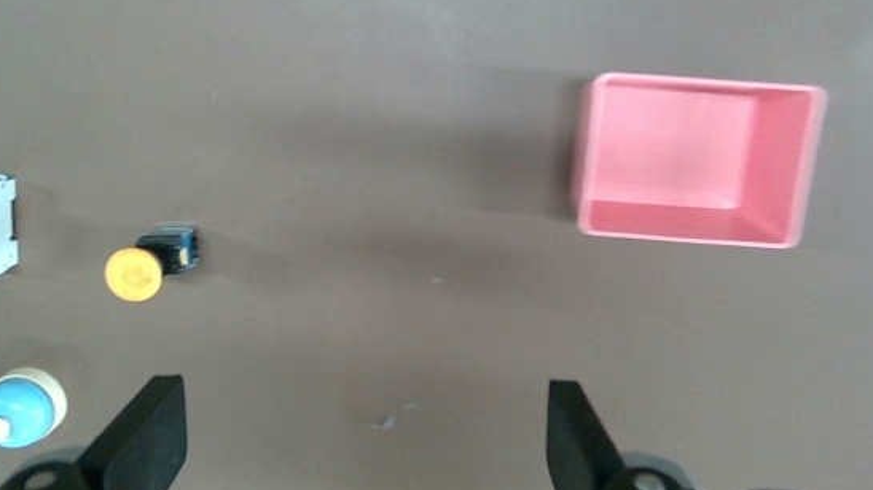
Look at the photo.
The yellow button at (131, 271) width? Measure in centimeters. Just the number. 4.1
